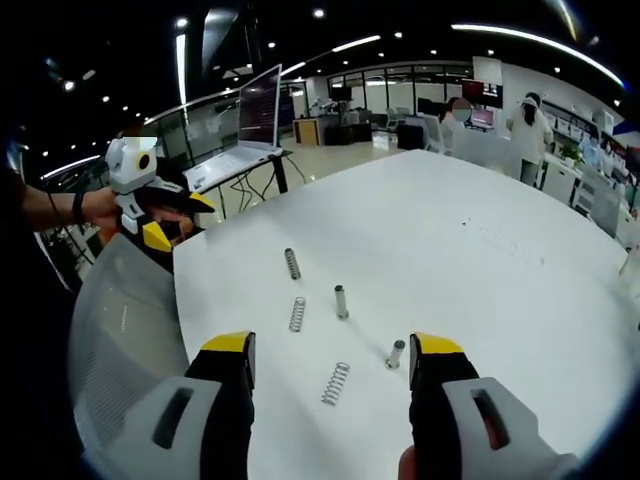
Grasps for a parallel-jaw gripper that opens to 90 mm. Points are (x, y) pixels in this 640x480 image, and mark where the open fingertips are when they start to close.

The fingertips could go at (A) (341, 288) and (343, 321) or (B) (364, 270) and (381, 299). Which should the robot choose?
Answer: A

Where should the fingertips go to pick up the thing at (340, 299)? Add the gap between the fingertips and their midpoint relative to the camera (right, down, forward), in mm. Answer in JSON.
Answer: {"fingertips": [[334, 295], [351, 310]], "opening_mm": 33, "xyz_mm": [18, 75, 265]}

